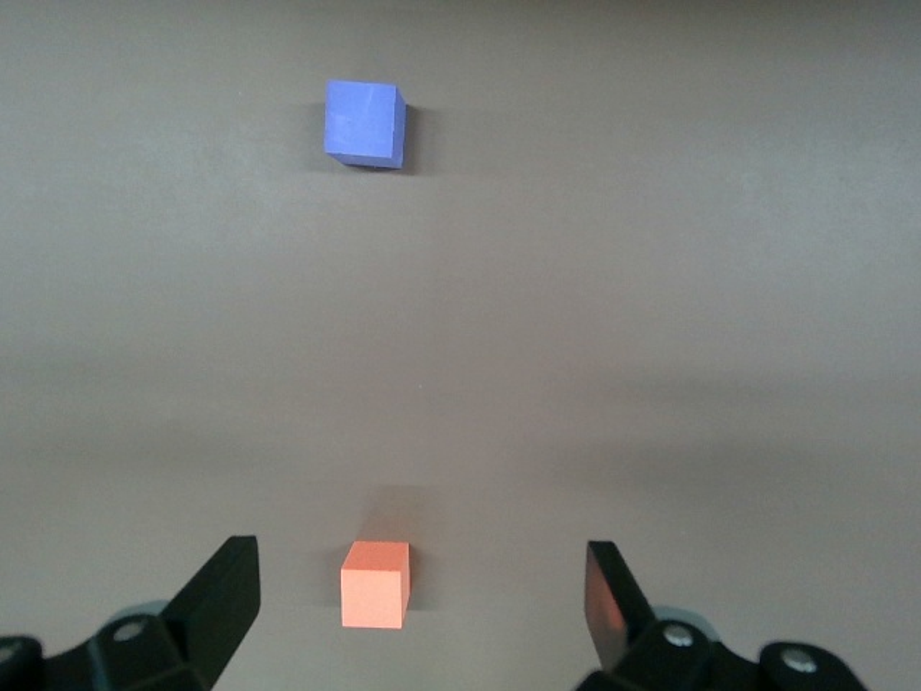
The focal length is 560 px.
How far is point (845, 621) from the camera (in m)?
0.595
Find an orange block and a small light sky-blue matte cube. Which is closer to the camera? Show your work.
Orange block: at (376, 569), depth ~ 54.3 cm
Small light sky-blue matte cube: at (366, 114), depth ~ 47.0 cm
Depths: 47.0 < 54.3
Answer: small light sky-blue matte cube
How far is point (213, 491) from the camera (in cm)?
59.5
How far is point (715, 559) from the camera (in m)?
0.589
